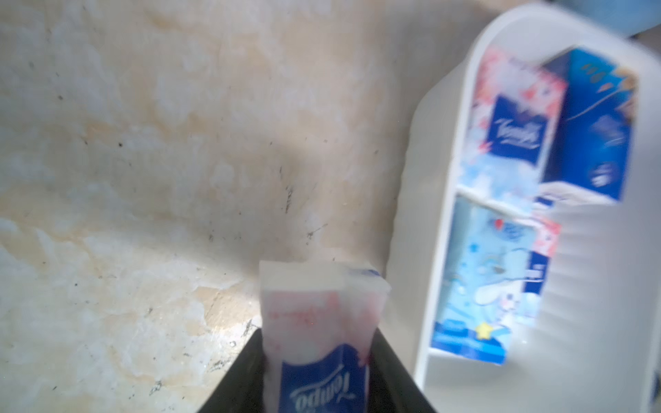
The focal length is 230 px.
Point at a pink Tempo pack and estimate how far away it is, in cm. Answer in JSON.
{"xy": [322, 300], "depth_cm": 7.3}
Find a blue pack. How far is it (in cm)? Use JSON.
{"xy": [586, 167], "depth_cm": 12.3}
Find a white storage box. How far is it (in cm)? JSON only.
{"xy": [581, 362], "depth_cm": 15.3}
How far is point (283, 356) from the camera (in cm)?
7.3
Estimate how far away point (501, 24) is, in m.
0.112
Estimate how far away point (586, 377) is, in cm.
14.9
